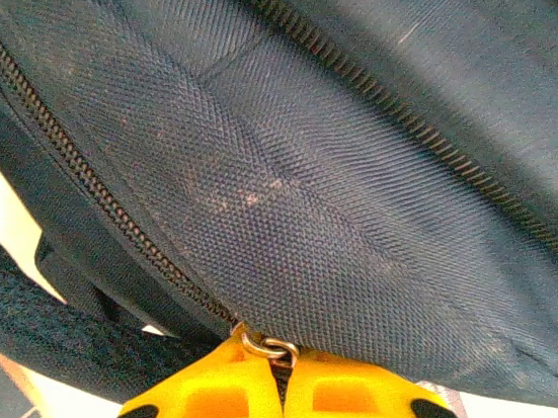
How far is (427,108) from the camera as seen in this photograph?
0.257 feet

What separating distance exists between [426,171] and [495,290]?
0.098 ft

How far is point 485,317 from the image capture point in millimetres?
82

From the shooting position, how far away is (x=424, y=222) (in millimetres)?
79

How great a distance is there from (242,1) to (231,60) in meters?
0.013

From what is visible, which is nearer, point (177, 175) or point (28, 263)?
point (177, 175)

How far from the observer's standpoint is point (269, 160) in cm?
7.2

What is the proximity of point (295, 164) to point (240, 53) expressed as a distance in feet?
0.080

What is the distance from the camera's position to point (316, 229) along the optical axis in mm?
72

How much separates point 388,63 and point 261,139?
2.9cm

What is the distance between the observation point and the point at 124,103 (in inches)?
2.78

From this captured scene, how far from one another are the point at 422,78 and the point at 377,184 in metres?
0.023

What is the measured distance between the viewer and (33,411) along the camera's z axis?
17.3 cm

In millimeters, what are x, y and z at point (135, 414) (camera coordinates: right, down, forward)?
(-22, 32, 61)

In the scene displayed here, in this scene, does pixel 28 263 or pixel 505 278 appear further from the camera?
pixel 28 263

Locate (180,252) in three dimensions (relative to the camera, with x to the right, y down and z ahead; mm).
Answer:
(-18, 8, 75)

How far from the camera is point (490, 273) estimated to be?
0.274 feet

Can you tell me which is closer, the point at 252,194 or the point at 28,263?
the point at 252,194

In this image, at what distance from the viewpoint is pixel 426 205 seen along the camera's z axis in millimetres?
80

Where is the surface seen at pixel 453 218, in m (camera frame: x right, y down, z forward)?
(0.036, 0.002, 0.081)

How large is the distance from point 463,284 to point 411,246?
0.57 inches
